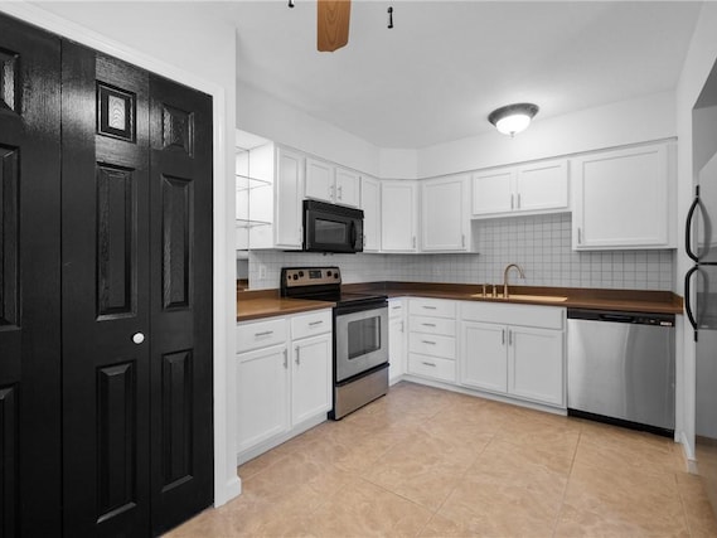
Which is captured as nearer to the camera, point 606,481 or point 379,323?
point 606,481

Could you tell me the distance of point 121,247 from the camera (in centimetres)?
151

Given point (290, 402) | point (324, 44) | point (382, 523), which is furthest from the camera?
point (290, 402)

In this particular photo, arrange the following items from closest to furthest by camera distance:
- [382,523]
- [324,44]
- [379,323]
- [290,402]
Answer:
[324,44] → [382,523] → [290,402] → [379,323]

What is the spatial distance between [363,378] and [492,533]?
1.58 metres

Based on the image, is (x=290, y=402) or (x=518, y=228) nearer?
(x=290, y=402)

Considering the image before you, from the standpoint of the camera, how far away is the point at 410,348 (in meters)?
3.83

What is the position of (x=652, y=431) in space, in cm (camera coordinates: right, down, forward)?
(203, 112, 271)

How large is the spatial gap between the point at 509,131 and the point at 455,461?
8.19 feet

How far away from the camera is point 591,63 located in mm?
2456

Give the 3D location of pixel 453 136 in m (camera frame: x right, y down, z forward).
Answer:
(0.92, -1.30, 3.79)

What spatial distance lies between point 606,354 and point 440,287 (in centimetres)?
177

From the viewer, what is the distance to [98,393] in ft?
4.79

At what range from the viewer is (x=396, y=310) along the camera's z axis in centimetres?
372

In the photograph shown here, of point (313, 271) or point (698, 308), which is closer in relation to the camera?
point (698, 308)

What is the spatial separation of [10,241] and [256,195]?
1804 millimetres

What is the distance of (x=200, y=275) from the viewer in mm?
1785

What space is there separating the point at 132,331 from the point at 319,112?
234 centimetres

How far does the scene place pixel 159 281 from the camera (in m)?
1.63

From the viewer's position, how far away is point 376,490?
2.01m

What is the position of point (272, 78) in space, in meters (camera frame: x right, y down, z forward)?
(-0.59, -1.30, 2.59)

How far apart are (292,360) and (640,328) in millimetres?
2404

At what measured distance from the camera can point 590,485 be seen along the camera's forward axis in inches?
82.2
